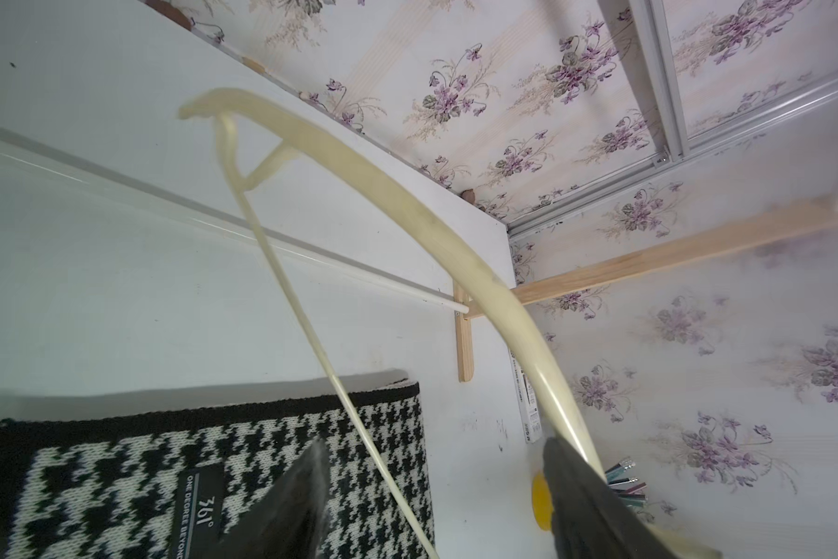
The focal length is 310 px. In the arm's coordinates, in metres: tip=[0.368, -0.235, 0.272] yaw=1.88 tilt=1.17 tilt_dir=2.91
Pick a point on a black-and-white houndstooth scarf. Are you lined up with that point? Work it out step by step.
Black-and-white houndstooth scarf: at (88, 486)
Spot straight below the gripper: (196, 442)
Offset right in the picture ≈ -0.049 m
Offset up in the picture ≈ -0.022 m
Picture right, in the arm's axes = (cos(yaw), sin(yaw)) = (cos(1.88), sin(1.88)) = (-0.304, 0.953)
Picture up, in the arm's axes = (-sin(yaw), cos(yaw)) = (-0.953, -0.304)
Move = offset right · picture right + offset up · picture up = -0.049 · (-0.304, 0.953) + (-0.022) · (-0.953, -0.304) = (0.036, -0.040) m
New position = tip + move = (0.368, -0.235) + (0.036, -0.040) = (0.404, -0.275) m
Length of the move = √(0.036² + (-0.040)²) = 0.054 m
Lined up (within 0.02 m)? 0.054 ≥ 0.02, so no
